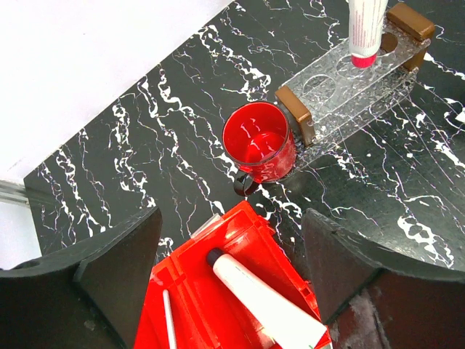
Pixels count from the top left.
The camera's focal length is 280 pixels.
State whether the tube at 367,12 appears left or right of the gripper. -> Right.
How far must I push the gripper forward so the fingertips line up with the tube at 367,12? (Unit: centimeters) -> ~19.8 cm.
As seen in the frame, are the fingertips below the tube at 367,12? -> Yes.
